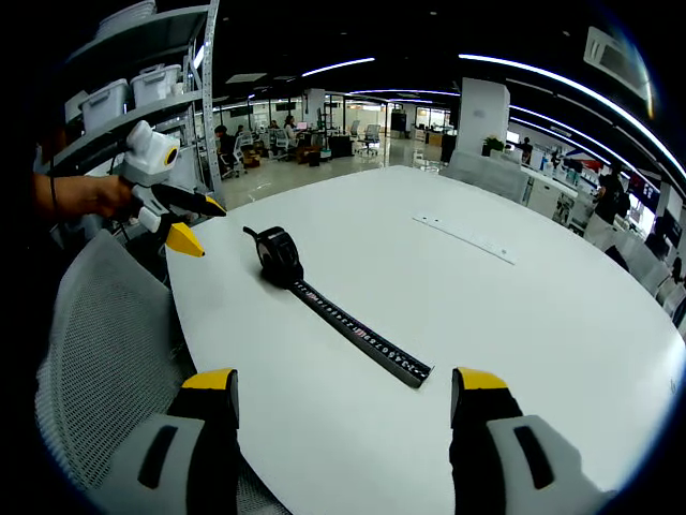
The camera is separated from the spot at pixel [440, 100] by 463 centimeters.
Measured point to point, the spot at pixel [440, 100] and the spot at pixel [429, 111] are 49 centimeters apart.
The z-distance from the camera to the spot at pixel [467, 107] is 391 centimeters.
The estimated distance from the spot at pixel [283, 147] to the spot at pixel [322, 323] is 549 centimeters.
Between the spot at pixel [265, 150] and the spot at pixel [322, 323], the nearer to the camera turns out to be the spot at pixel [322, 323].
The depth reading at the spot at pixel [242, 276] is 39 centimeters.
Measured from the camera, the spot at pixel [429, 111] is 488 centimeters away.
